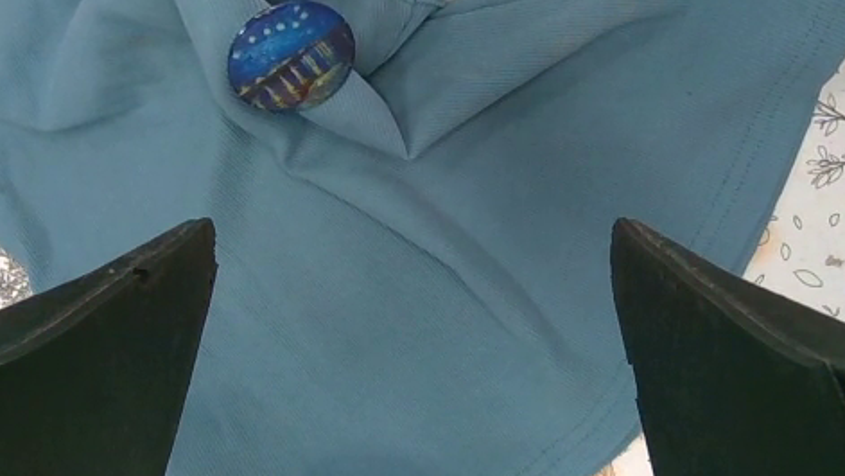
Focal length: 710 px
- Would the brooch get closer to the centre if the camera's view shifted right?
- No
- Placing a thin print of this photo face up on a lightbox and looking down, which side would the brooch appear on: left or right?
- Left
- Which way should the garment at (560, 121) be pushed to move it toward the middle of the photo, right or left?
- Left
